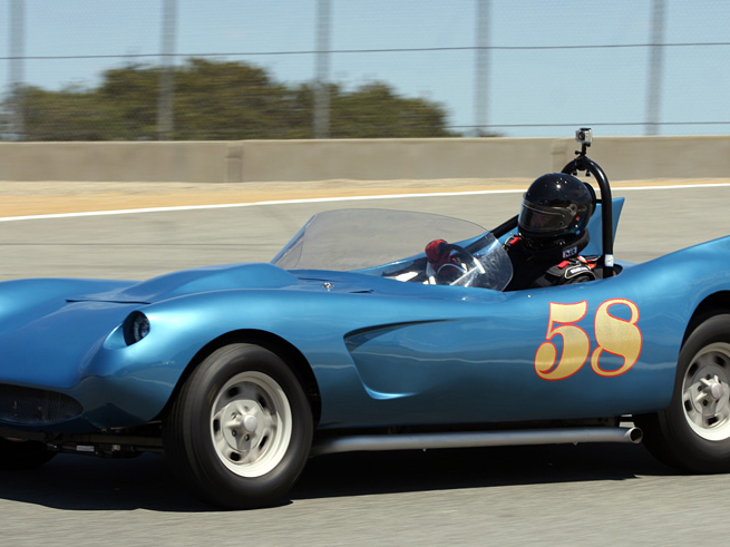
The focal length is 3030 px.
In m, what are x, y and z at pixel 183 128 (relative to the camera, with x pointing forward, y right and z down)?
(41.04, -2.46, -1.97)

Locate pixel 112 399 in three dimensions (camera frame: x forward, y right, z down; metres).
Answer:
(10.13, -0.85, 0.42)

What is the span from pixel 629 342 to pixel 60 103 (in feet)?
97.6

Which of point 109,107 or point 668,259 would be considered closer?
point 668,259

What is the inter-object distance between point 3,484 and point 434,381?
1.74 meters

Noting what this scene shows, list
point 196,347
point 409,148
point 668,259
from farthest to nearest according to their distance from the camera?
point 409,148 → point 668,259 → point 196,347

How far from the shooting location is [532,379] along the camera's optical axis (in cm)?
1163

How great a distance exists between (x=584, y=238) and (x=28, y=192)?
26918 mm

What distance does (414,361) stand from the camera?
11.1 metres

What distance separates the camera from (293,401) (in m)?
10.7

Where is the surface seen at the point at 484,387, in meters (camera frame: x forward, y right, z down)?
(11.44, 0.45, 0.43)

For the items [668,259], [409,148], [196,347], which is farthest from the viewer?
[409,148]

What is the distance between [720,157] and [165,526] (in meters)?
28.5

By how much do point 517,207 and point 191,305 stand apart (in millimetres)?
22191

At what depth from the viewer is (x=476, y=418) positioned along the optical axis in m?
11.6

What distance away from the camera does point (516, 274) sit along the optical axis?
44.5ft

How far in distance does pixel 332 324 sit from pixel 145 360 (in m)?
0.97

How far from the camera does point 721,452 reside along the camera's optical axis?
12.5 m

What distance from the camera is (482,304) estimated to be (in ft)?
38.2

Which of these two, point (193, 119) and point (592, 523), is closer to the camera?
point (592, 523)

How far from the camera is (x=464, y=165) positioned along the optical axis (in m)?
39.1

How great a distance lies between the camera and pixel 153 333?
10233mm

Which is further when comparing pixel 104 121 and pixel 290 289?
pixel 104 121
